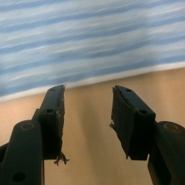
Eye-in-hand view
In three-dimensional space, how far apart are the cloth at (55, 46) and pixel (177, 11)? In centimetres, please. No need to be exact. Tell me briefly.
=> Somewhere around 13 cm.
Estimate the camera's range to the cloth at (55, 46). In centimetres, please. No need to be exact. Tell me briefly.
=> About 16 cm.
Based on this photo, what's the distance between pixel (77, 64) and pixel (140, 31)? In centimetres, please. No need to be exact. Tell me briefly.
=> About 7 cm, straight-line.
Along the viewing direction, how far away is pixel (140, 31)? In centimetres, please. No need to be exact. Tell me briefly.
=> It's about 18 cm away.
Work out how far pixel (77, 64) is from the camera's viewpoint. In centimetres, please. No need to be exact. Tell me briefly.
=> The depth is 17 cm.
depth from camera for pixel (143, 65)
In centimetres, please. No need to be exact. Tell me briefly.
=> Around 18 cm.
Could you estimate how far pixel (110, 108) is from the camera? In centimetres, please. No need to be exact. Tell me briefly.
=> 18 cm from the camera.
